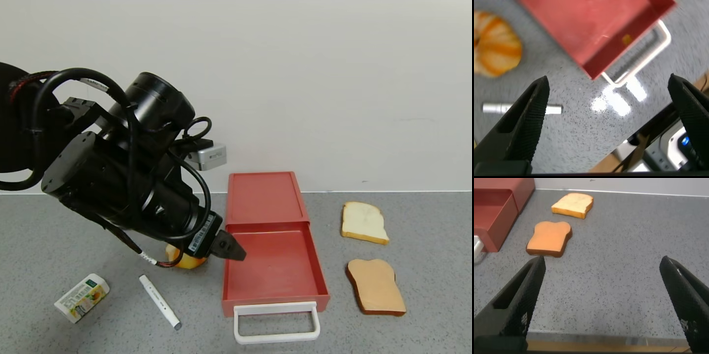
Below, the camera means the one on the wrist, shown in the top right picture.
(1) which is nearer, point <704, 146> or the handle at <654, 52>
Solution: Looks like point <704, 146>.
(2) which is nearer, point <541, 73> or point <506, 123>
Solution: Looks like point <506, 123>.
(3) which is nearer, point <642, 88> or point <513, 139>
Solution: Looks like point <513, 139>.
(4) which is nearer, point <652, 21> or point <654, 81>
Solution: Looks like point <652, 21>.
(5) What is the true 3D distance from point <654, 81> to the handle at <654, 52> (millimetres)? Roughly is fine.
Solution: Around 73mm.
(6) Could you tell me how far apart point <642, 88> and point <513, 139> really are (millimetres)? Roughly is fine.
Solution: That's roughly 311mm.
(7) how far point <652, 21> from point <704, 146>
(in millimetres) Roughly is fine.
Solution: ~246mm
